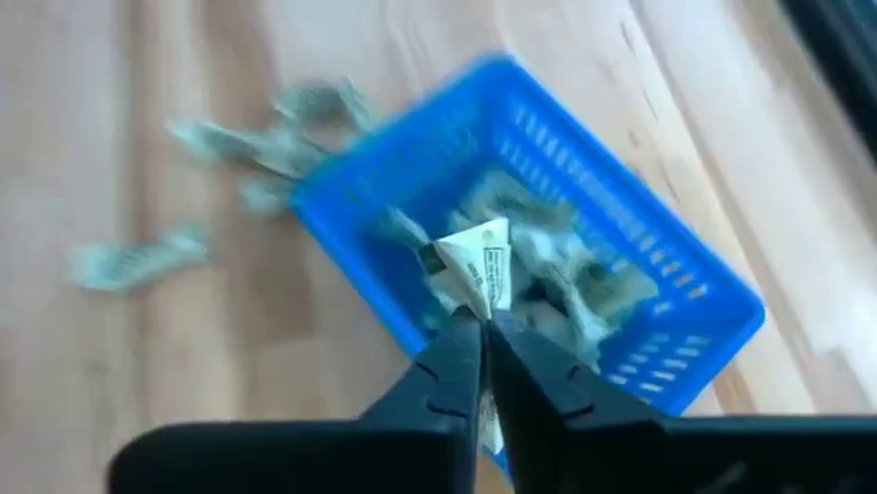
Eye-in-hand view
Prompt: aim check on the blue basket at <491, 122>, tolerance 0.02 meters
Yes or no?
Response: no

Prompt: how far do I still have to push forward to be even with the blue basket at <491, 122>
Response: ~5.2 inches

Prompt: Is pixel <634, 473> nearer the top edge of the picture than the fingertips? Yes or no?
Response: no

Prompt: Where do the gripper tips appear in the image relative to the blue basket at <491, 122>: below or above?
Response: below

